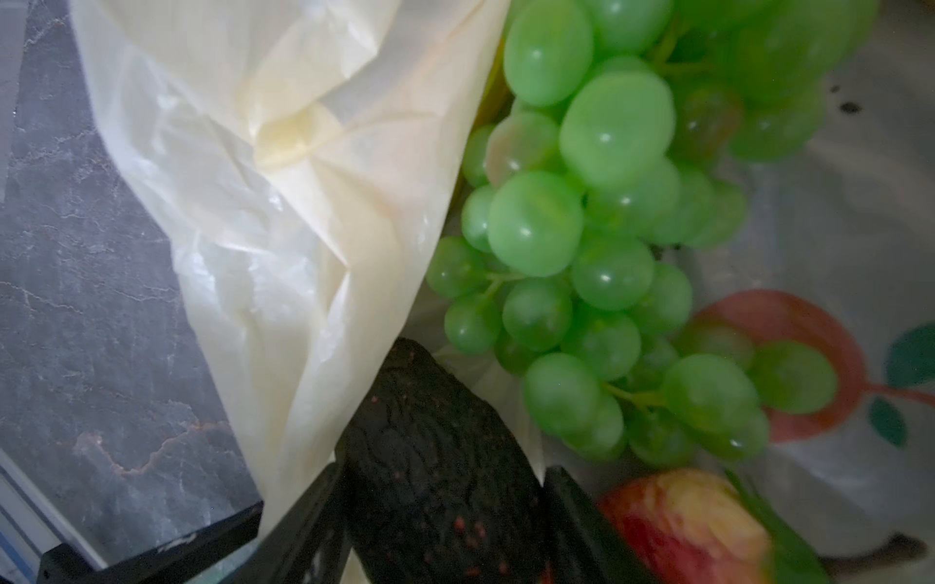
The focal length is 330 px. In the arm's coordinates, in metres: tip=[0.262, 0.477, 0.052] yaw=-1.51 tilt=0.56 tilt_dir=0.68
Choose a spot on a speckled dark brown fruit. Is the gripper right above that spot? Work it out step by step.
Speckled dark brown fruit: pixel (446, 518)
Where the gripper would land: (443, 478)
Offset right in the picture ≈ 0.009 m
Offset up in the picture ≈ 0.007 m (as if seen from straight overhead; perspective puts the point's pixel below the landing spot)
Picture right, in the arm's axes = (cos(yaw), sin(yaw)) = (cos(-1.51), sin(-1.51)) = (0.061, -0.998)
Picture up, in the arm's axes = (-sin(yaw), cos(yaw)) = (0.998, 0.061)
Move = offset right * picture right + offset up * picture up = 0.009 * (0.061, -0.998) + 0.007 * (0.998, 0.061) = (0.008, -0.009) m
Goal = tip + move = (0.262, 0.477) + (0.008, -0.009) = (0.270, 0.468) m
Distance to move = sqrt(0.008^2 + (-0.009)^2) = 0.012 m
Lined up (within 0.02 m)? 0.012 < 0.02, so yes
